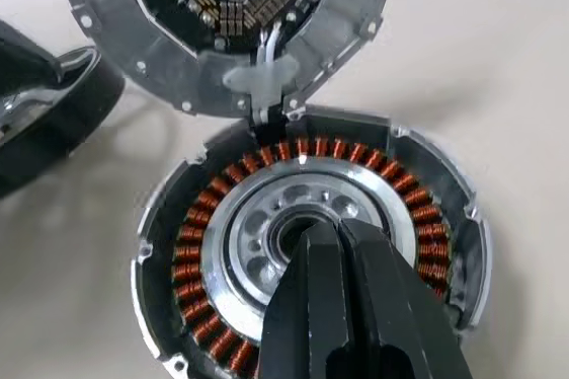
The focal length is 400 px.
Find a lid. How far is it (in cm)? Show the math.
Pixel: (227, 31)
Opposite edges: (88, 35), (374, 35)
Apparent size = 374 - 88 = 286 px
True size ≈ 8.2 cm
Distance = focal length · true size / apparent size = 400 · 8.2 / 286 = 11.5 cm
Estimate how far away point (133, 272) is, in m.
0.11
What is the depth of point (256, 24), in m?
0.12
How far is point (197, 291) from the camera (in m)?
0.11
